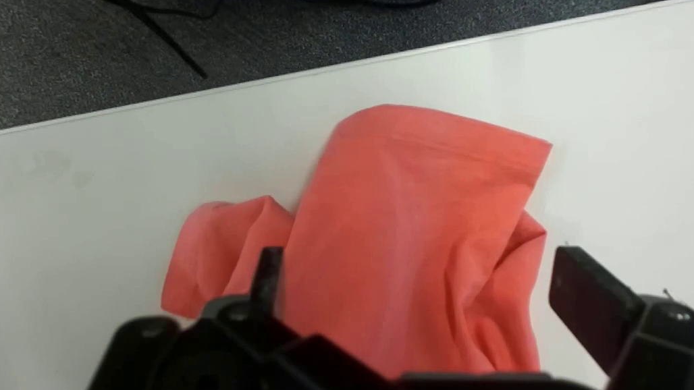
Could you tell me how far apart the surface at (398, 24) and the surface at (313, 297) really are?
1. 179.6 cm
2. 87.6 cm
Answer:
2. 87.6 cm
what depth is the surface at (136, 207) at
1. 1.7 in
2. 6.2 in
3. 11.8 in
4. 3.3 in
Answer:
3. 11.8 in
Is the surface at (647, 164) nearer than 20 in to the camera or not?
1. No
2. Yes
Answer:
2. Yes
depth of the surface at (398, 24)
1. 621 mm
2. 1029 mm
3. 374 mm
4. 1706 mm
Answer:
2. 1029 mm
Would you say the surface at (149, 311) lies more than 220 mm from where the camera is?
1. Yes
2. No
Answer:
1. Yes
